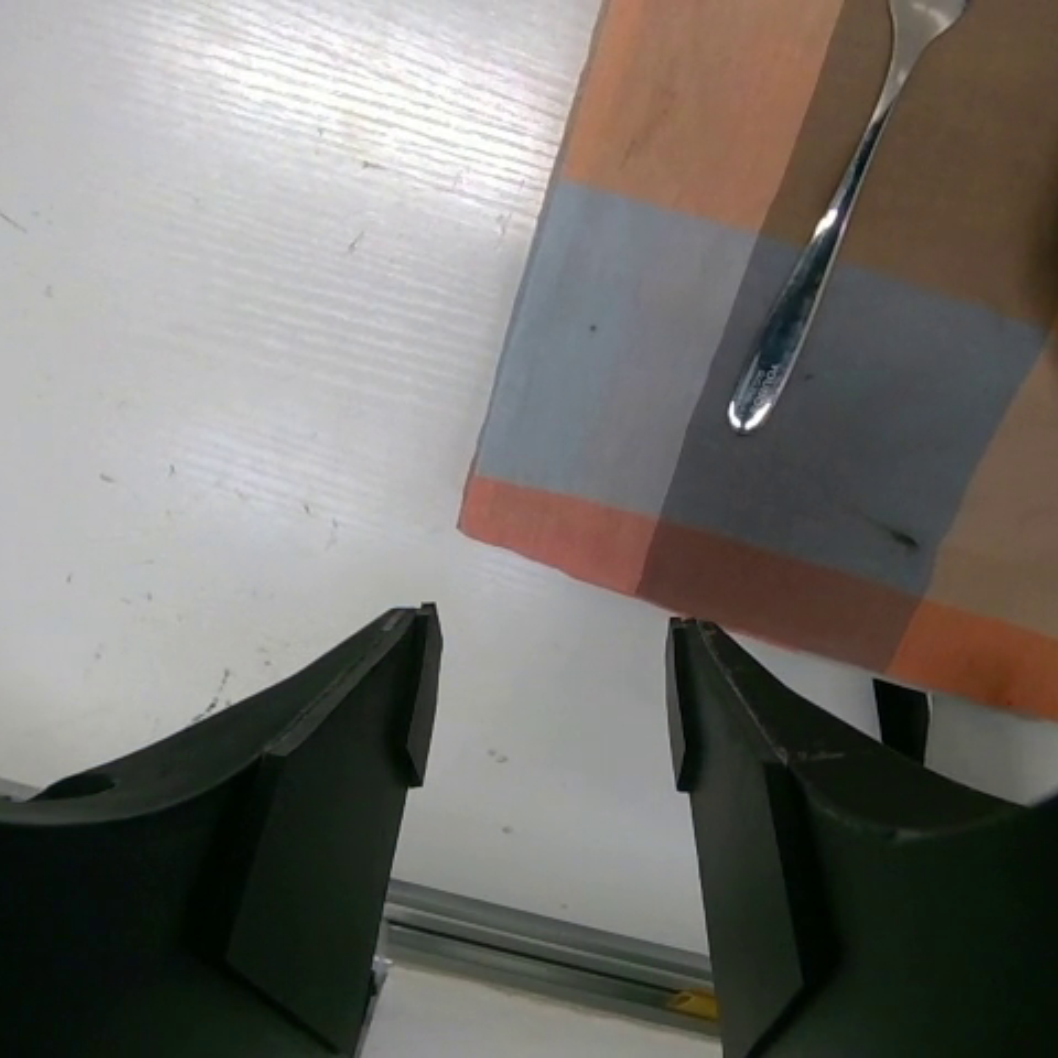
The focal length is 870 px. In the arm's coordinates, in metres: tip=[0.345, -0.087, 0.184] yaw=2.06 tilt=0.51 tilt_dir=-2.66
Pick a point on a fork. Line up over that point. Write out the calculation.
Fork: at (814, 265)
Where the gripper would land: (567, 415)
Error right in the image ≈ 0.081 m
Error up in the image ≈ 0.050 m
Image right, in the arm's axes = (cos(yaw), sin(yaw)) = (cos(2.06), sin(2.06)) = (-0.470, 0.883)
Image up, in the arm's axes = (-sin(yaw), cos(yaw)) = (-0.883, -0.470)
Move = error right · image right + error up · image up = 0.081 · (-0.470, 0.883) + 0.050 · (-0.883, -0.470) = (-0.082, 0.048) m
Target = tip + move = (0.345, -0.087) + (-0.082, 0.048) = (0.263, -0.039) m
Length of the move = √((-0.082)² + 0.048²) = 0.095 m
Lined up already (within 0.02 m)? 0.095 ≥ 0.02, so no
